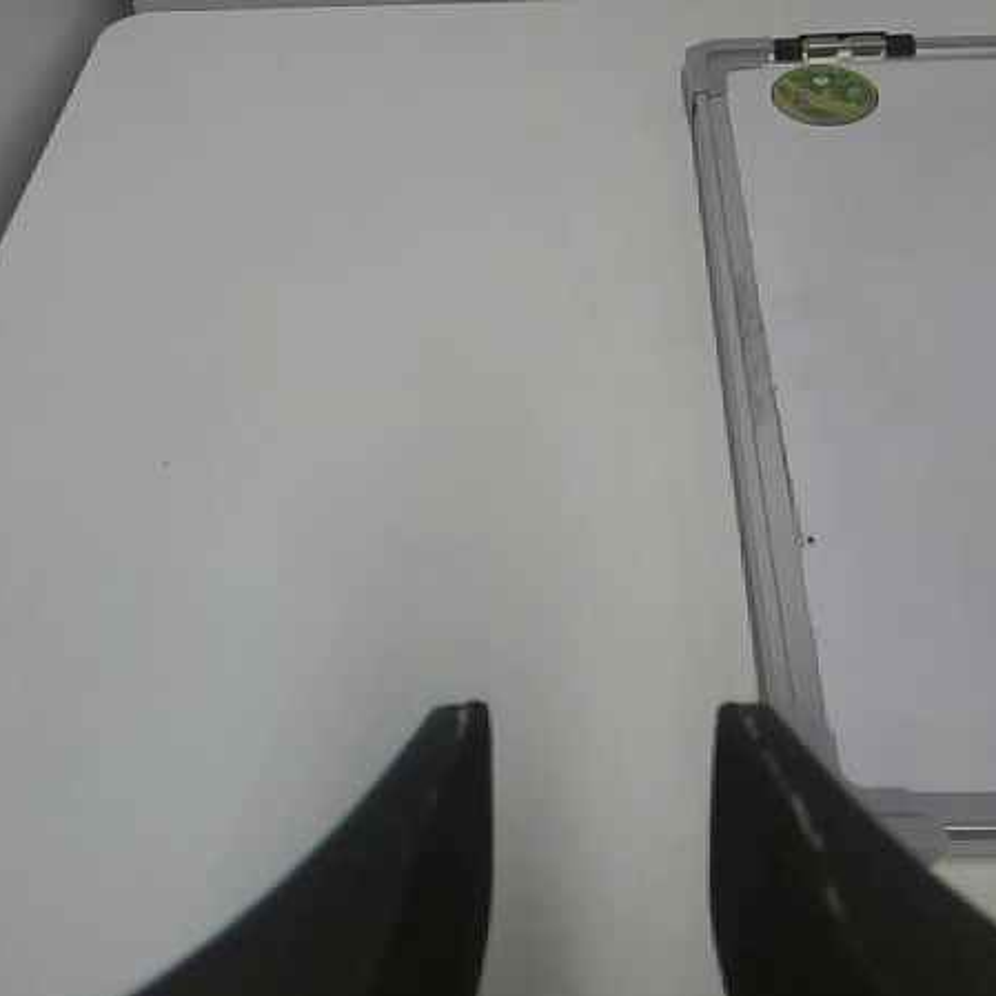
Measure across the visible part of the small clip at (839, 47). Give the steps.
Actual size ≈ 8.0 cm
Opposite edges: (772, 49), (914, 45)
Size in the image = sqrt((914 - 772)^2 + (49 - 45)^2) = 142 px
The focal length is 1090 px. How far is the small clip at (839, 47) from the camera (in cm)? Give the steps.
Depth = focal length * actual size / size in the image = 1090 * 8.0 / 142 = 61.4 cm
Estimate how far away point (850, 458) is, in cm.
44.2
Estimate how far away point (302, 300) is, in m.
0.52
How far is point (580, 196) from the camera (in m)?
0.56
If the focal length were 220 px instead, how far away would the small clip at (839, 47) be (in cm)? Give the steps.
Depth = focal length * actual size / size in the image = 220 * 8.0 / 142 = 12.4 cm
